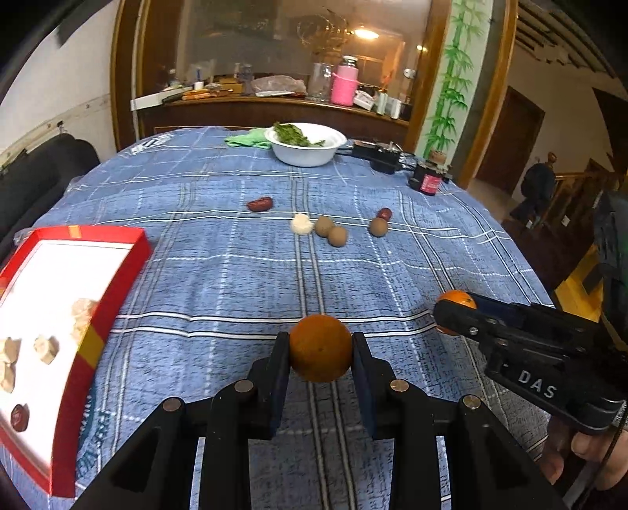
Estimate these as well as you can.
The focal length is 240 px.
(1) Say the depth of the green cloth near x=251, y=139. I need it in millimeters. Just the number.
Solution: 459
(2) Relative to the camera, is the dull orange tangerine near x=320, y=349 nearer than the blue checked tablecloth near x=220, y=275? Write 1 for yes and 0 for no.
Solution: 1
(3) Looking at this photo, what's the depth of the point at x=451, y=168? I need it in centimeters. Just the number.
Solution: 80
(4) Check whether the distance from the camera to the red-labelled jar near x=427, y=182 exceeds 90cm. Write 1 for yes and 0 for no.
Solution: 0
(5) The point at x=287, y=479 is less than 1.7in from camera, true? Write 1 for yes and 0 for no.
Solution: 0
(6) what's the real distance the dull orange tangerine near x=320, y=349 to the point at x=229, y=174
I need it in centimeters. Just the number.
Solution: 35
